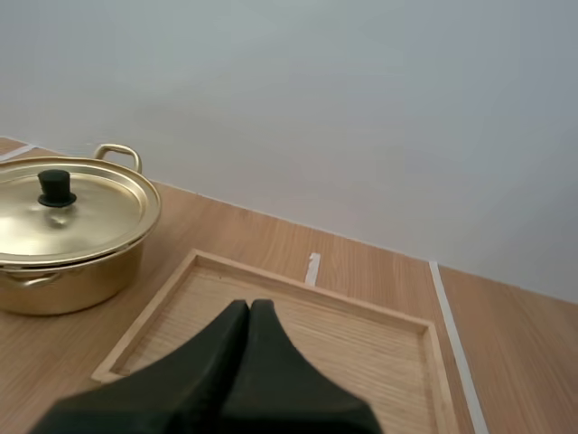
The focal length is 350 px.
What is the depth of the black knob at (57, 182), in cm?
29.5
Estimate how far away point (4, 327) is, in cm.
27.2
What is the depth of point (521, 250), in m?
0.460
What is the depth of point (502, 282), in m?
0.487
